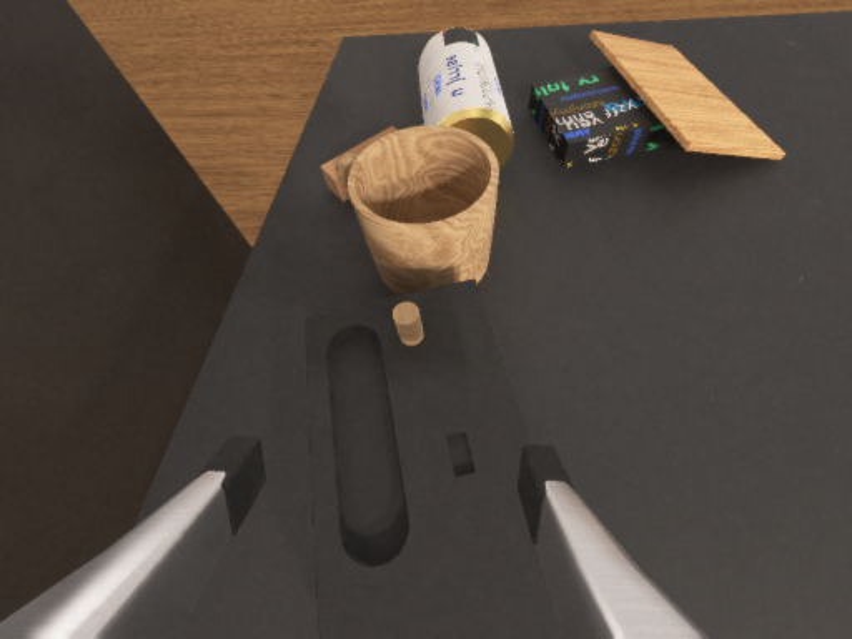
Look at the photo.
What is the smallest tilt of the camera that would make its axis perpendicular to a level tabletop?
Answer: Around 30 deg
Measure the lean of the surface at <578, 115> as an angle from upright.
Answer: Around 90 deg
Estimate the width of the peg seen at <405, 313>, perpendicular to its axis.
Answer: Around 1.2 cm
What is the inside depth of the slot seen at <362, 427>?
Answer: Around 0.8 cm
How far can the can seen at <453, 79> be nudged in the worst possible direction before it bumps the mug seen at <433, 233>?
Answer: Around 2.3 cm
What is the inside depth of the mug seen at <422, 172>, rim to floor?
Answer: Around 7.2 cm
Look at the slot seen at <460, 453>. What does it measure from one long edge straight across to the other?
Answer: Around 0.9 cm
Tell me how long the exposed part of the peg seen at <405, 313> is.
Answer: Around 2.2 cm
